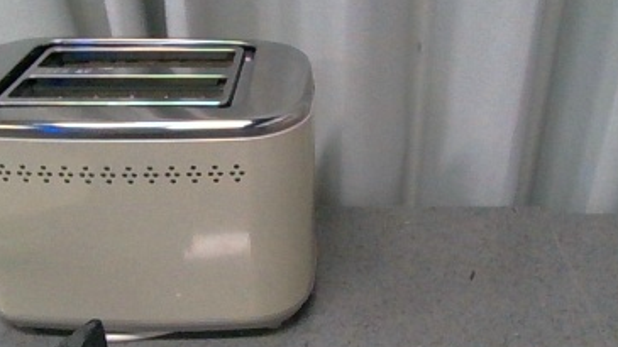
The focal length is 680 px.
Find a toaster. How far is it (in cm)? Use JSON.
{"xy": [132, 175], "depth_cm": 42.0}
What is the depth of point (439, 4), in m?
0.613
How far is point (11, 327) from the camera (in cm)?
51.7
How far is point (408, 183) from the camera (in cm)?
70.7
